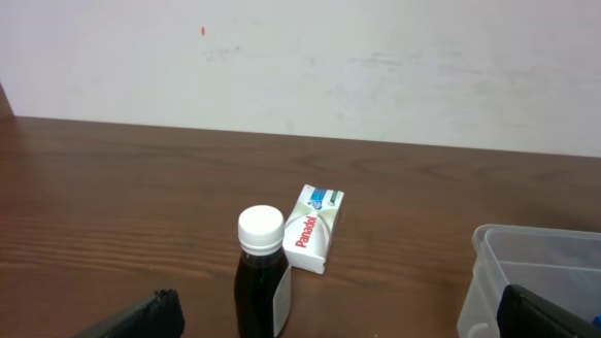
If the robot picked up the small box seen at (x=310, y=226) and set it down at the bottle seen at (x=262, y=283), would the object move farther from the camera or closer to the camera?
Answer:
closer
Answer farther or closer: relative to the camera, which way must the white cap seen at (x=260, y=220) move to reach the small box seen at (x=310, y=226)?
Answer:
farther
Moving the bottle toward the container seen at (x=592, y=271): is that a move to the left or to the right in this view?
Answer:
right
